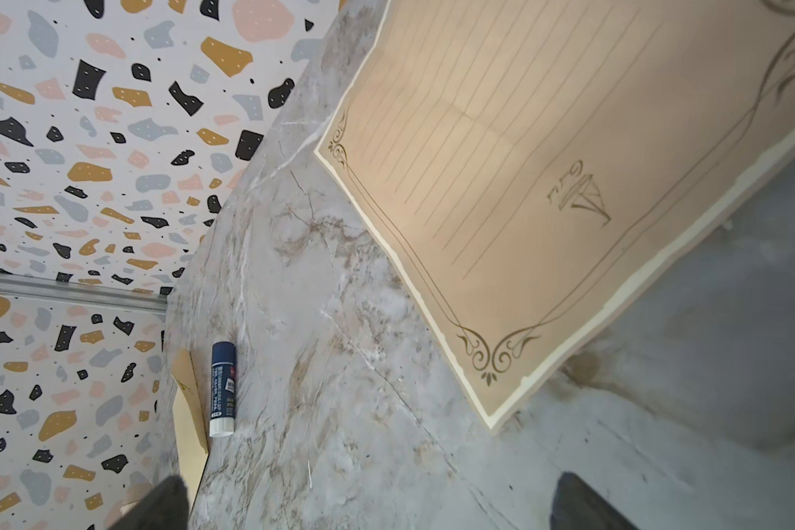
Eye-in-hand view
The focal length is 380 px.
Operator: My fingers vs the blue glue stick: how far apart, left to right? (Unit: centimetres)
Robot: 15.9 to the left
Operator: How far must I push the gripper forward so the fingertips line up with the blue glue stick? (Unit: centimetres) Just the number.
Robot: 24.1
